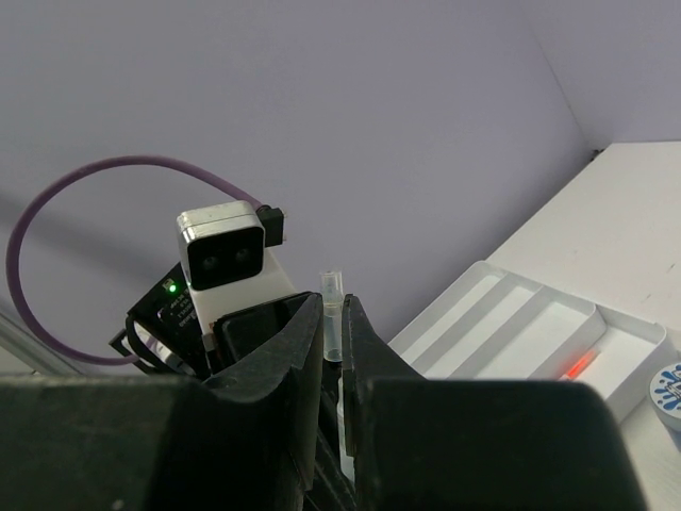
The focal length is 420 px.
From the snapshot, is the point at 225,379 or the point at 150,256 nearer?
the point at 225,379

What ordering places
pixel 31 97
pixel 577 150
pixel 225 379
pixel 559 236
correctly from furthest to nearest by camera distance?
pixel 577 150 → pixel 559 236 → pixel 31 97 → pixel 225 379

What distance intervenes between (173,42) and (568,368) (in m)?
0.703

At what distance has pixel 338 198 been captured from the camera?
0.738m

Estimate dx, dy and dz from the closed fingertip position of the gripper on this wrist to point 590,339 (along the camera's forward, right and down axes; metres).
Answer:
(0.362, 0.303, 0.088)

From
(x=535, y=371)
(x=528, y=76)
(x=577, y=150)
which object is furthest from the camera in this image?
(x=577, y=150)

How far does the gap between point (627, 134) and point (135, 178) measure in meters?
0.874

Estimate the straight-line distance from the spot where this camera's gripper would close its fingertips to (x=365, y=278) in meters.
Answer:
0.638

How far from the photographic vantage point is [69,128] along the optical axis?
59.0 cm

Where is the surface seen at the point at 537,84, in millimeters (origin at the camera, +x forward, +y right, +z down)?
(813, 370, -330)

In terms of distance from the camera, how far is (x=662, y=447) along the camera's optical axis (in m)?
0.391

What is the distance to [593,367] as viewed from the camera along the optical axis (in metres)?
0.492

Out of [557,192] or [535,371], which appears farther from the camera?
[557,192]

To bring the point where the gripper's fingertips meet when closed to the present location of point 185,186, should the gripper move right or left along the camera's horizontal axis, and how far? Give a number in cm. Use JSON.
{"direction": "left", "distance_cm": 25.2}

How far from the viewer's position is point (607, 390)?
0.461m

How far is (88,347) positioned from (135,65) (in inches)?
17.21

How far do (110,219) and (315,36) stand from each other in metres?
0.432

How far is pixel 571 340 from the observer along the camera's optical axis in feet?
1.653

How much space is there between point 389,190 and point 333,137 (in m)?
0.139

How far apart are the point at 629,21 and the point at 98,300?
928 millimetres

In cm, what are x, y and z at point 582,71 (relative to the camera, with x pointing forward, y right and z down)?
(76.6, 43.2, -33.5)

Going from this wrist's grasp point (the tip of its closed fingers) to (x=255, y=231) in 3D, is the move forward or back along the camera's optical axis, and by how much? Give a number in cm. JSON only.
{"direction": "forward", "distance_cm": 7.1}

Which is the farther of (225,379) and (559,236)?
(559,236)

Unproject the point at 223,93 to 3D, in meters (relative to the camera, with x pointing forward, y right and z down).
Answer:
(0.645, -0.195, -0.247)

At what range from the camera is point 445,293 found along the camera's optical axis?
757 mm

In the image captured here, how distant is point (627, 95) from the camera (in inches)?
28.61

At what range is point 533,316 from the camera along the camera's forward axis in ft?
1.996
